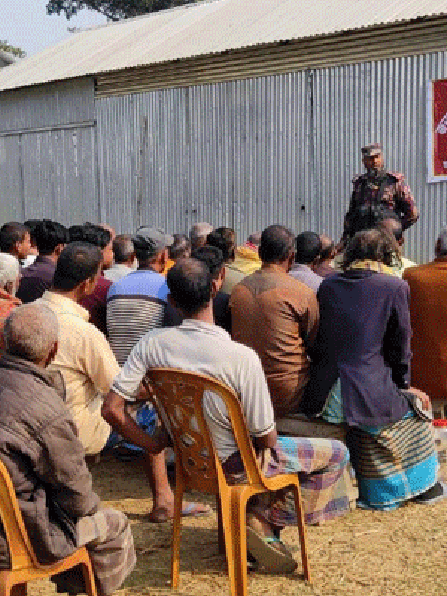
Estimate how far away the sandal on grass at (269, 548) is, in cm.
430.5
